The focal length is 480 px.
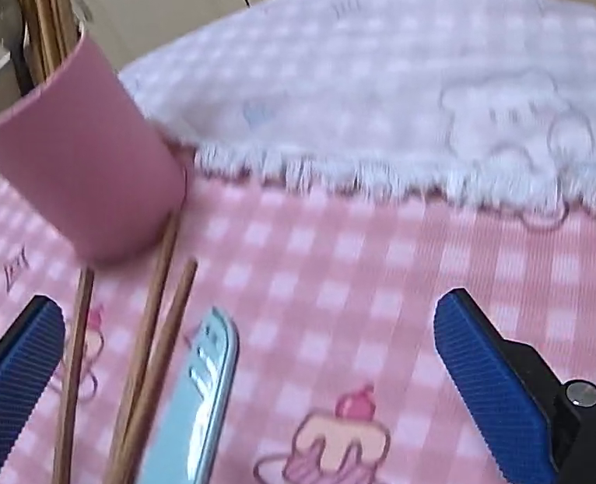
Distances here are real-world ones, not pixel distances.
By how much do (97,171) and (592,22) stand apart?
29.7 cm

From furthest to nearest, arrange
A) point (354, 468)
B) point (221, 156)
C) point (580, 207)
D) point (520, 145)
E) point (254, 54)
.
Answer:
point (254, 54) > point (221, 156) > point (520, 145) > point (580, 207) > point (354, 468)

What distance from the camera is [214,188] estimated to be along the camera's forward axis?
262 millimetres

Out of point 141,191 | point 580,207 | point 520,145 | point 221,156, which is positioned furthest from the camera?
point 221,156

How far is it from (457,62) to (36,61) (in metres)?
0.234

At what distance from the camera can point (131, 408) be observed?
0.650 ft

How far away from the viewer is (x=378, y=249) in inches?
8.27

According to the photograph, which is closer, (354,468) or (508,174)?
(354,468)

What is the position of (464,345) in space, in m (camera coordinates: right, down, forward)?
(0.039, 0.025, 0.106)

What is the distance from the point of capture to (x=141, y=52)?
3.607 feet

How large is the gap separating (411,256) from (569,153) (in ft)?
0.297

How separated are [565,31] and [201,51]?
0.265 meters

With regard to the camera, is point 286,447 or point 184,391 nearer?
point 286,447

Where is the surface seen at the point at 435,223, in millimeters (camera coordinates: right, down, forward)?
(61, -7, 208)

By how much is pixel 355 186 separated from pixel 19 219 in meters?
0.239

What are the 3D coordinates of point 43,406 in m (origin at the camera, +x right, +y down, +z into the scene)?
(-0.126, 0.090, 0.212)

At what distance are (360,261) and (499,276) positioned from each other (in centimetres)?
6.1

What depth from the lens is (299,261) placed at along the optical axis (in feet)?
0.720

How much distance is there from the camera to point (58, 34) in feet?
0.667

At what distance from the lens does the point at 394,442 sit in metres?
0.164

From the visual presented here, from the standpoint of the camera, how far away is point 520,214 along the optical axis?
19.5cm

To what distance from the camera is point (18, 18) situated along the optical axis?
0.657 feet

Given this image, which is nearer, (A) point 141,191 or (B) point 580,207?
(B) point 580,207
